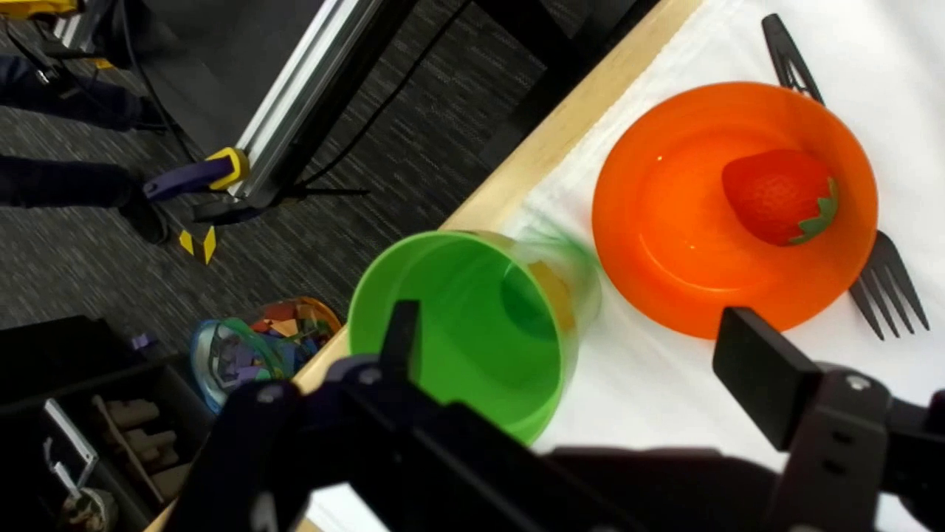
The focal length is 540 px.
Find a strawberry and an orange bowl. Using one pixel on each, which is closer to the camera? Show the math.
Strawberry: at (775, 195), depth ≈ 24.5 cm
Orange bowl: at (657, 244), depth ≈ 30.2 cm
Comparison: 24.5 < 30.2
Closer to the camera: strawberry
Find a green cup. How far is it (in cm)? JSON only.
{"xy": [472, 318], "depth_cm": 31.1}
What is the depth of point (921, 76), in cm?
25.3
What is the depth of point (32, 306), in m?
1.960
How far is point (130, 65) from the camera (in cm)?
59.5
